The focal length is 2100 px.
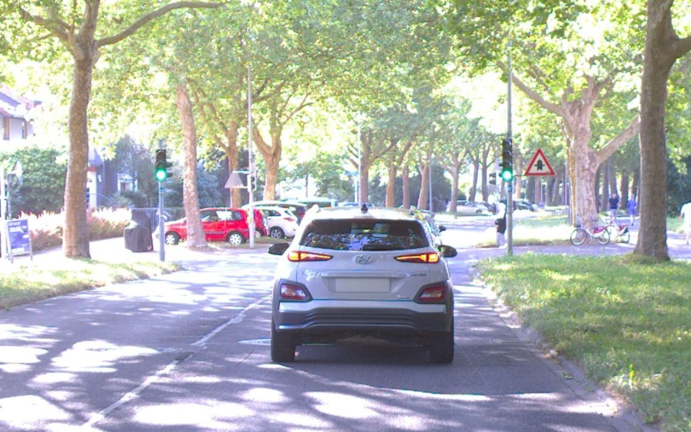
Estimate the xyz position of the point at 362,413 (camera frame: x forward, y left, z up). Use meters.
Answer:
(15.74, -0.13, -1.47)

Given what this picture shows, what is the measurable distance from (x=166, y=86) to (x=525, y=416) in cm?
5983

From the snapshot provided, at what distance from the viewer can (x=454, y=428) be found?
14.7m

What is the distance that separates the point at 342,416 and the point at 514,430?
153 centimetres

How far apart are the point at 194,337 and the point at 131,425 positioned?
33.2 feet

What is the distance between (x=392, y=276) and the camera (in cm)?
2017

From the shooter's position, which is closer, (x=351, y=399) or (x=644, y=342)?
(x=351, y=399)

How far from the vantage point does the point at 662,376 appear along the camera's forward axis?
17161mm

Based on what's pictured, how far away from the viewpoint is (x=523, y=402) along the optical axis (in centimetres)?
1659

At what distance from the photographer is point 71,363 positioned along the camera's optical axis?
20374 mm

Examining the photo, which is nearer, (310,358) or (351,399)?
(351,399)

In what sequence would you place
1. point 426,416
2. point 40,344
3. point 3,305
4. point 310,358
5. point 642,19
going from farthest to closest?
point 642,19 → point 3,305 → point 40,344 → point 310,358 → point 426,416

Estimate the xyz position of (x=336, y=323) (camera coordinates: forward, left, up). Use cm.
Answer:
(2013, 9, -103)

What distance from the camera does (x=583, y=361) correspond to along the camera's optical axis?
67.1 ft

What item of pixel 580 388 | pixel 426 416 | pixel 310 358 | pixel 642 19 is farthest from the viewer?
pixel 642 19

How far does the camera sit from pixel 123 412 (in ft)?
51.5

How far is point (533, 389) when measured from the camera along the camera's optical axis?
1781 centimetres

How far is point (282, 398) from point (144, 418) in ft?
6.50

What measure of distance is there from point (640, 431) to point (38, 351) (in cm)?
938

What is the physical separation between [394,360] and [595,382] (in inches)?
128

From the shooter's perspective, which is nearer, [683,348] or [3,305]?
[683,348]

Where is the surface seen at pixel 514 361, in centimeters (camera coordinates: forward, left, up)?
(2078, -167, -143)

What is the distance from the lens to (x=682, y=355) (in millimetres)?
19053
